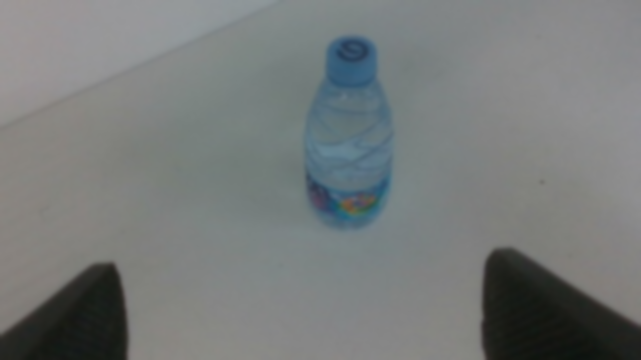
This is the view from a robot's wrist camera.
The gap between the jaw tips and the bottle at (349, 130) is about 10.4 inches.
